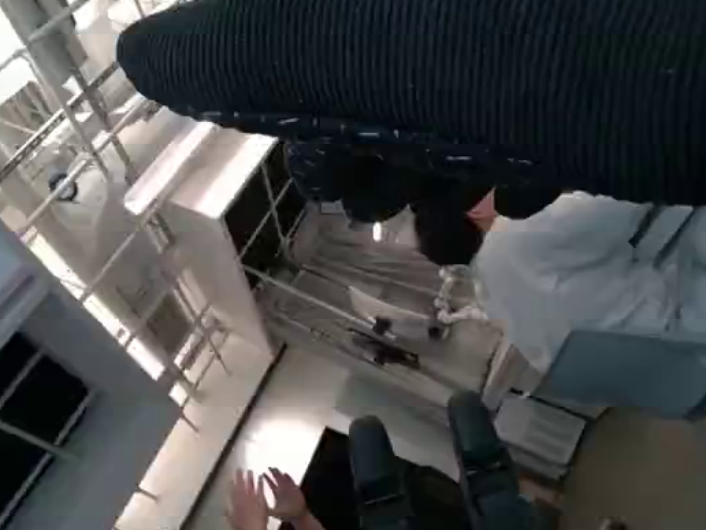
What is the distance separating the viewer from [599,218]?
930 millimetres

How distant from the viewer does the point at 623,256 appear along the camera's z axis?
100.9cm

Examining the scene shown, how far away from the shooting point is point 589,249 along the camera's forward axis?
0.978 metres

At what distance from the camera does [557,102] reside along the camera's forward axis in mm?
69

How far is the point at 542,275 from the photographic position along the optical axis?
3.431 feet
